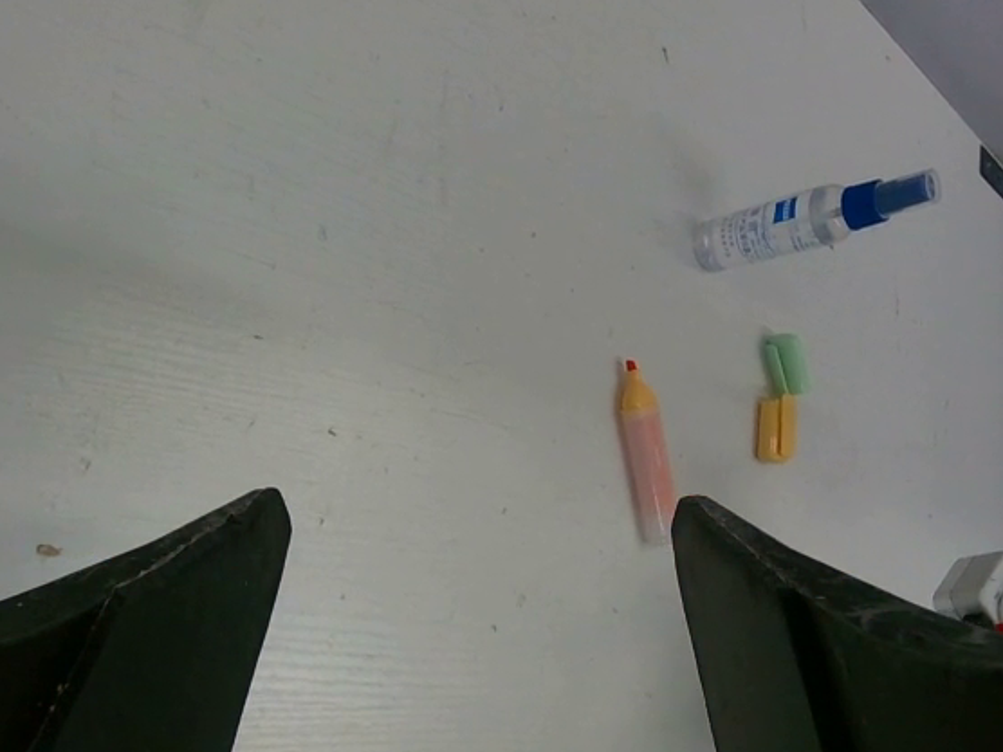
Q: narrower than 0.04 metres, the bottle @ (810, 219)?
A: Yes.
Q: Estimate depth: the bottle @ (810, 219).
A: About 0.373 metres.
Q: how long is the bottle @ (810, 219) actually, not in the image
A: 0.129 metres, roughly.
